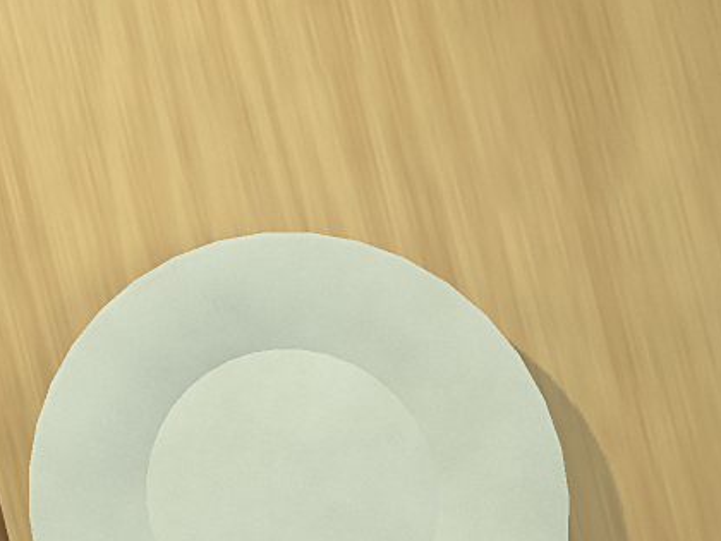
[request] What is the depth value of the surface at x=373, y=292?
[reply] Close to 244 millimeters.
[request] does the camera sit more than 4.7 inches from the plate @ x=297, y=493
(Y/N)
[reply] Y.
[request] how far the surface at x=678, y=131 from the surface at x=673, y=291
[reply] roughly 52 millimeters
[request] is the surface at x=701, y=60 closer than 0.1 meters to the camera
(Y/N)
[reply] N.
